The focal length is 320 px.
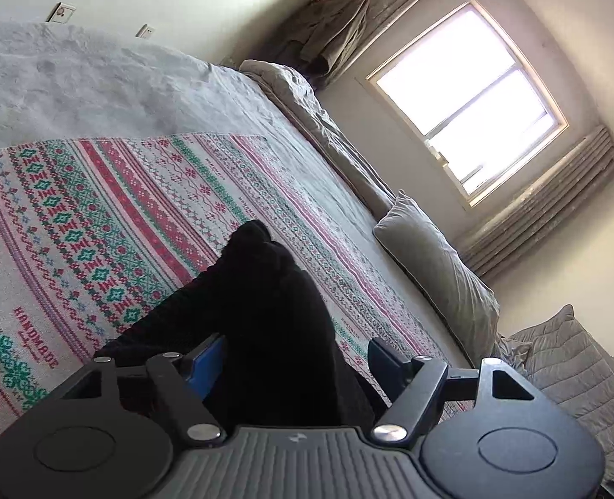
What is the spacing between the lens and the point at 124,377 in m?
0.080

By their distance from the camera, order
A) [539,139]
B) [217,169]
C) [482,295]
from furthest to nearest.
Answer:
1. [539,139]
2. [482,295]
3. [217,169]

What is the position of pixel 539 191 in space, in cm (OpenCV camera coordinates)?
(182.8, -49.3, 198.3)

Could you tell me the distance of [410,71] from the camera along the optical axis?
219.4 cm

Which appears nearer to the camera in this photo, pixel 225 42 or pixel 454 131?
pixel 225 42

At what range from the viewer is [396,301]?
0.669m

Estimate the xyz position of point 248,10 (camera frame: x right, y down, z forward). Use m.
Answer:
(-0.325, -1.424, 1.463)

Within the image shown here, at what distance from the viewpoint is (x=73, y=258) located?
0.171m

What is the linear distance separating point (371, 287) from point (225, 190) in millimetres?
342

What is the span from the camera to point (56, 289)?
0.149m

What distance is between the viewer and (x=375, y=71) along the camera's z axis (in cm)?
221.7

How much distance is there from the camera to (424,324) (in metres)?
0.735

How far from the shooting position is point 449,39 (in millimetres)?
2024

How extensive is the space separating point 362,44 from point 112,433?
2.581m

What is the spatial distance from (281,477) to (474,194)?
2707mm

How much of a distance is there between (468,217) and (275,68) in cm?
193.6

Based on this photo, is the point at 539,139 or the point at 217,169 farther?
the point at 539,139

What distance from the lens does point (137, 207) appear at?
0.824 ft

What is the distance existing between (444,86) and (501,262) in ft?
4.885

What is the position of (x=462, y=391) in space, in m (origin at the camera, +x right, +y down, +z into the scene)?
(0.051, 0.045, 0.087)

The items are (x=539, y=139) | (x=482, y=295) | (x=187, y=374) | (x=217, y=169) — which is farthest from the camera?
(x=539, y=139)

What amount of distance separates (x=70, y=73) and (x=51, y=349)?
1.169 ft

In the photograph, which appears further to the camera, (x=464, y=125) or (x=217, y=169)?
(x=464, y=125)
